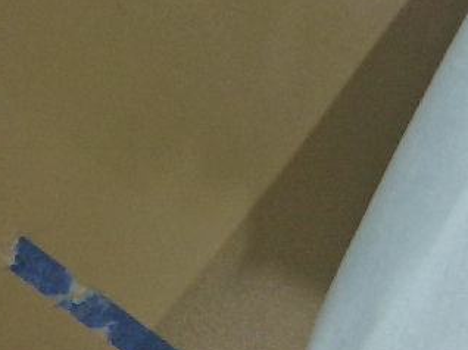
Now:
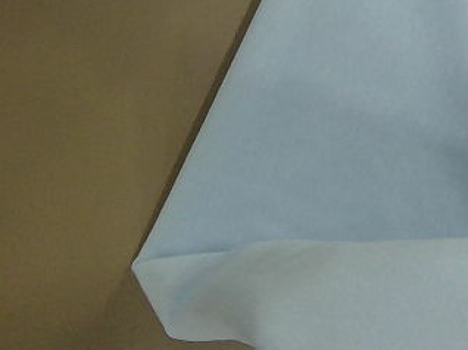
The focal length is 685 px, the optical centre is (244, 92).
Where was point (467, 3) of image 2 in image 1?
out of view
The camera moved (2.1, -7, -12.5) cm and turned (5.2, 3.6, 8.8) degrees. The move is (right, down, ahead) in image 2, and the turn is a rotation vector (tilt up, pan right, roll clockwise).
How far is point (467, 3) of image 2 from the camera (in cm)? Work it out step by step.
In image 1: out of view, so can't triangulate
Depth by eye ≈ 31.7 cm
